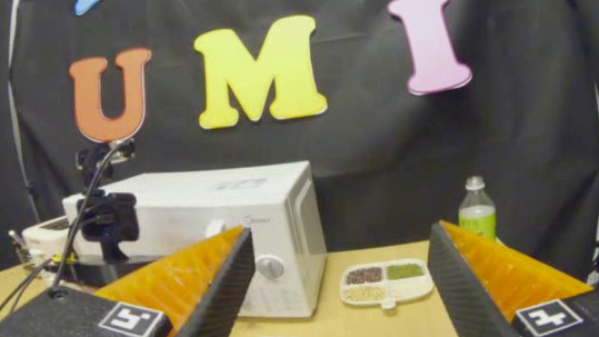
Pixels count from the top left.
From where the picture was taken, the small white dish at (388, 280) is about 60 cm away.
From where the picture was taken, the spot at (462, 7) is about 74 cm away.
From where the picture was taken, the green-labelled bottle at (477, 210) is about 49 cm away.
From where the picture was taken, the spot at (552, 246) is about 80 cm away.
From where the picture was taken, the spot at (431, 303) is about 50 cm away.
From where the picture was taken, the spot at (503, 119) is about 79 cm away.
